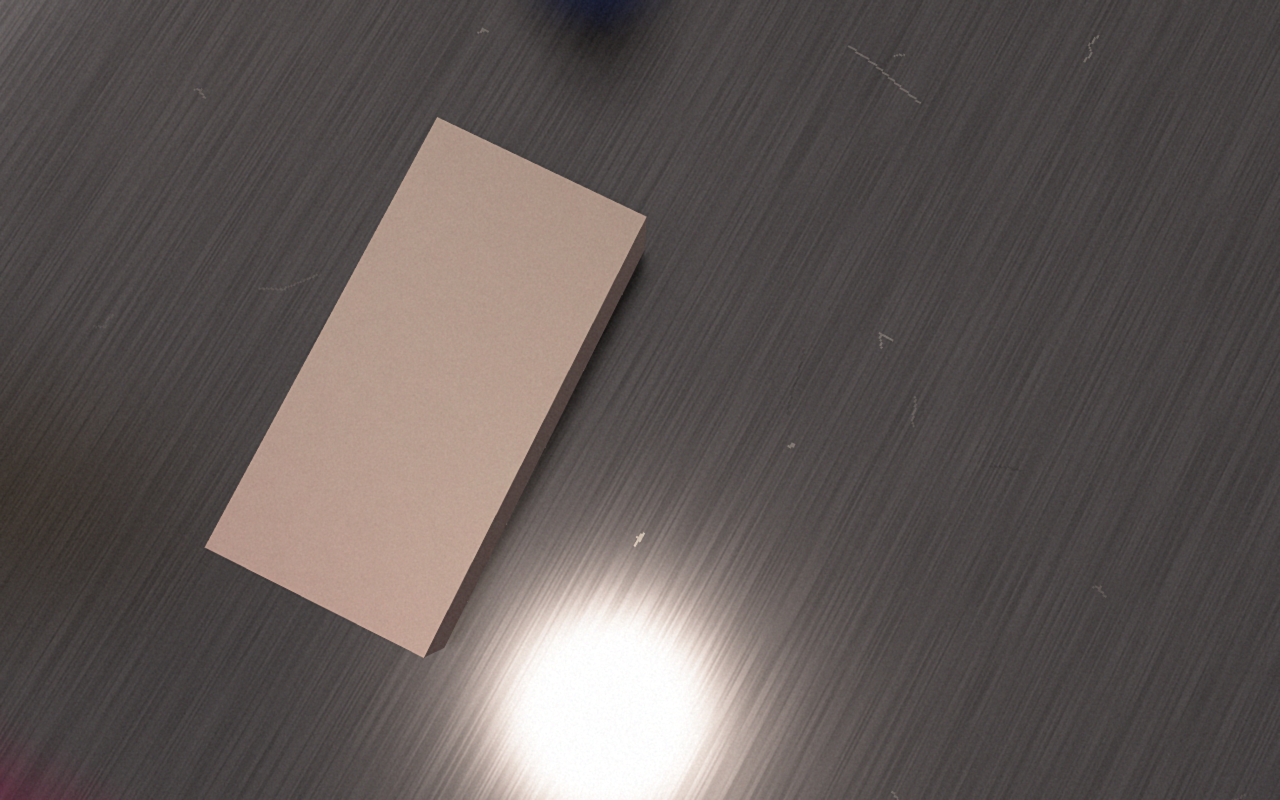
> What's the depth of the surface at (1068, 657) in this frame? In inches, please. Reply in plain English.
It's 10.0 inches away.
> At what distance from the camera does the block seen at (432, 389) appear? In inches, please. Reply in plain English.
About 9.2 inches from the camera.
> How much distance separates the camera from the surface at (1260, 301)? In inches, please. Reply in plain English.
That's 10.4 inches.
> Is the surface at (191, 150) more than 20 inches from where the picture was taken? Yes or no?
No
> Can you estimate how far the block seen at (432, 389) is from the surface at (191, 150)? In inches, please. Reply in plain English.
3.6 inches
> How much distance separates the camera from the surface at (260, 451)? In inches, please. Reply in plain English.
9.1 inches, roughly.
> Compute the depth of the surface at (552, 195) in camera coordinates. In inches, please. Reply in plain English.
Close to 9.5 inches.
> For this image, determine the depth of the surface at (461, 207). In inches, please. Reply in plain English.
Close to 9.4 inches.
